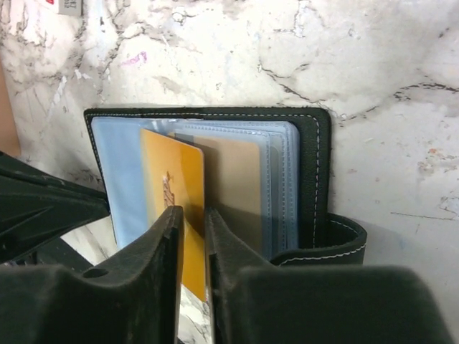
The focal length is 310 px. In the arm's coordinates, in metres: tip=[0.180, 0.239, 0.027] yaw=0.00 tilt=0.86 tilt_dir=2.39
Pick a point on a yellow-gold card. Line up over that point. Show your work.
Yellow-gold card: at (172, 159)
Spot straight below the gripper: (197, 211)
Gap right in the image ~ -0.017 m
Gap up in the image ~ 0.023 m
Image right, in the arm's axes = (cos(yaw), sin(yaw)) = (cos(0.00), sin(0.00)) = (1.000, 0.000)
Image up, in the arm's axes = (-sin(yaw), cos(yaw)) = (0.000, 1.000)
Move = gap right * image right + gap up * image up = -0.017 * (1.000, 0.000) + 0.023 * (0.000, 1.000) = (-0.017, 0.023) m
New position = tip + move = (0.180, 0.239) + (-0.017, 0.023) = (0.163, 0.262) m
Distance to move = sqrt((-0.017)**2 + 0.023**2) = 0.029 m
Already lined up (within 0.02 m)? 0.029 >= 0.02, so no
